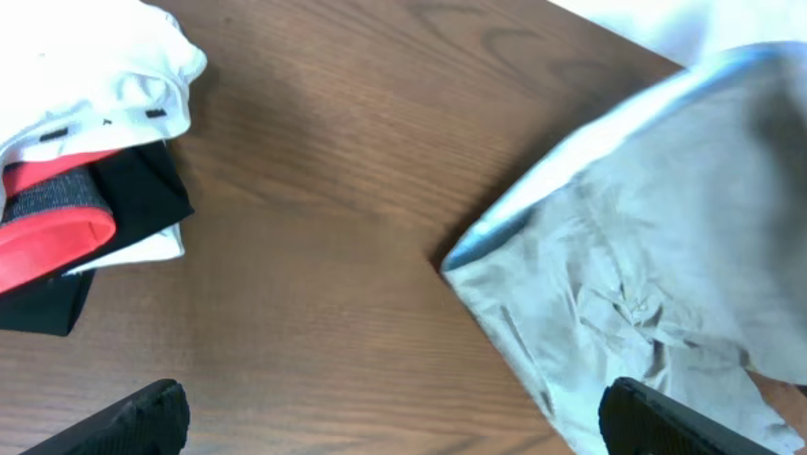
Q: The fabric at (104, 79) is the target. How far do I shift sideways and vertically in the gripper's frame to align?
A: 15.0 cm to the left, 5.0 cm up
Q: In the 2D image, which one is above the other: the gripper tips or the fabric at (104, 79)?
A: the fabric at (104, 79)
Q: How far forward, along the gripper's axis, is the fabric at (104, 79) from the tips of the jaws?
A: around 16.9 cm
